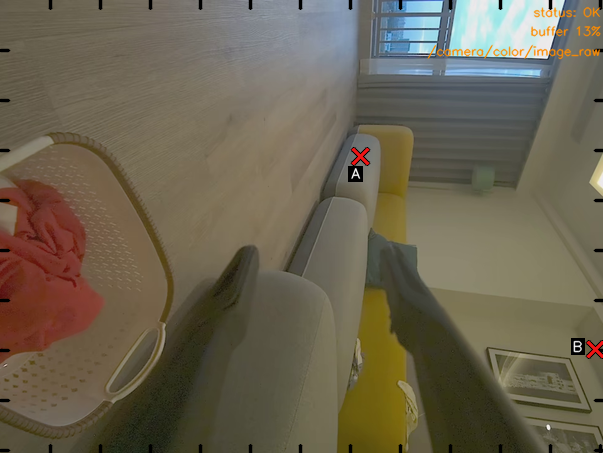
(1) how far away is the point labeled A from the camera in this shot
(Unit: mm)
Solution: 2411
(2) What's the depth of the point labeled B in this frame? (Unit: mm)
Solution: 2182
